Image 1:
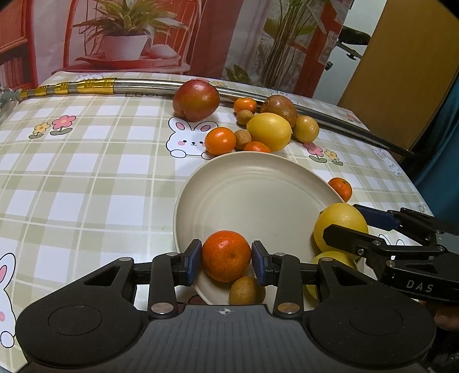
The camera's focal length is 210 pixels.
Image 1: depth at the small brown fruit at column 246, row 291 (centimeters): 12.8
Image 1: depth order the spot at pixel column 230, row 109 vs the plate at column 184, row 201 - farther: spot at pixel column 230, row 109
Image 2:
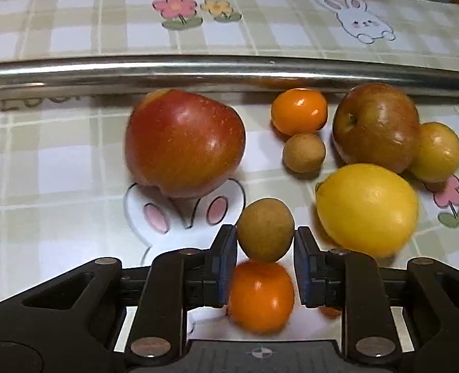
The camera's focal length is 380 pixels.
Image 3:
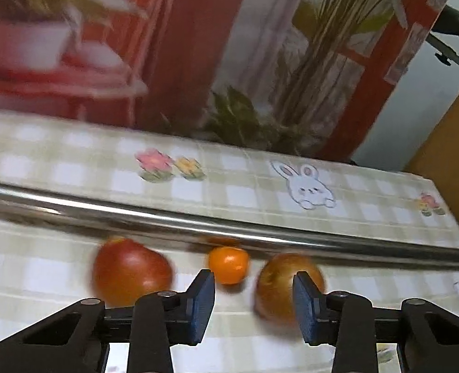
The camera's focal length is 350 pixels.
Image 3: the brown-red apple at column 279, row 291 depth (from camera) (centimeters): 26.9
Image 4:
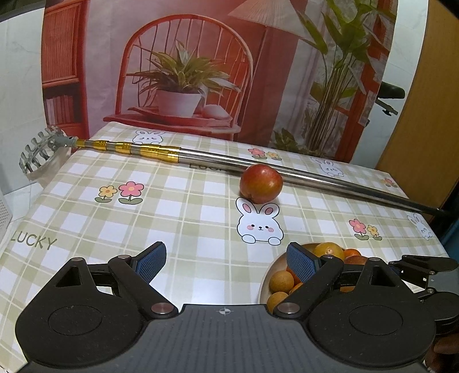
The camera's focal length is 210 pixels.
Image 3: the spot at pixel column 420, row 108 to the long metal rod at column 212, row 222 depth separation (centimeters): 69.3
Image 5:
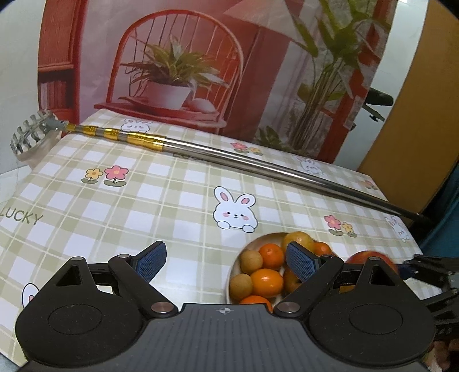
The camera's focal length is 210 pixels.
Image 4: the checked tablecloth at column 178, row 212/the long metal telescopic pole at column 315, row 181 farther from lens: long metal telescopic pole
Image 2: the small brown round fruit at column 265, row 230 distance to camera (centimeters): 14.0
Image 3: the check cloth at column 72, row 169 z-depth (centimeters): 34.3
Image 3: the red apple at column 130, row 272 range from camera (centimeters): 23.1
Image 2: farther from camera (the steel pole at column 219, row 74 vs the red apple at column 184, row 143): steel pole
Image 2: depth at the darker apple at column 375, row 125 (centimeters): 22.3
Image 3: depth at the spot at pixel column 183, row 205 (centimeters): 36.0
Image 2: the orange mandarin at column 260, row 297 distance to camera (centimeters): 18.0
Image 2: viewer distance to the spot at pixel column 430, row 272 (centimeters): 8.6
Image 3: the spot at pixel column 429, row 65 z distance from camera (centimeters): 86.0
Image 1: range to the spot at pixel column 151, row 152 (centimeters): 24.1
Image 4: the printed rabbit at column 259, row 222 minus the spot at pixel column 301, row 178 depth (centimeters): -8.4
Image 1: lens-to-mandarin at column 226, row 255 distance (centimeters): 13.3
